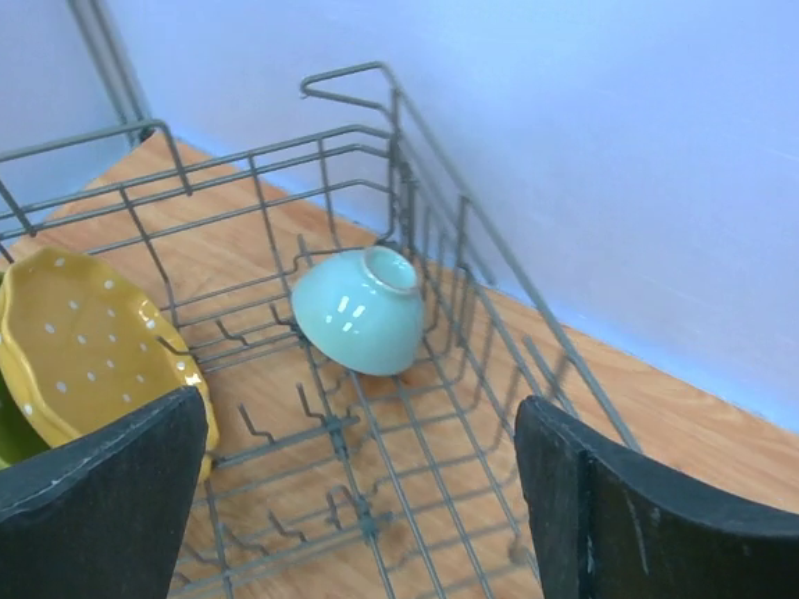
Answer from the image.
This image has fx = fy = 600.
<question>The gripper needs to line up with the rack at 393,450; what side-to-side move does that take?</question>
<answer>16 mm right</answer>
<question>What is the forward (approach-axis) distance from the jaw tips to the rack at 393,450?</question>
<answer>around 170 mm</answer>
